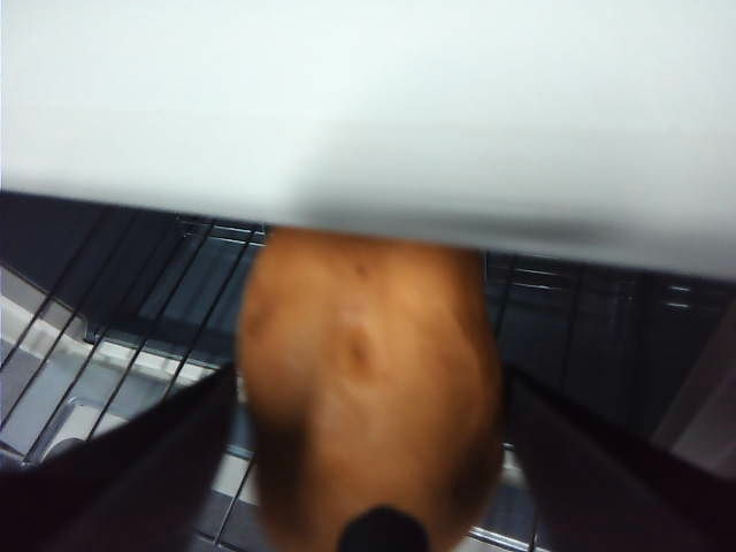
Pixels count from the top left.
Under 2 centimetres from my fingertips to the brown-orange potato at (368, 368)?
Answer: No.
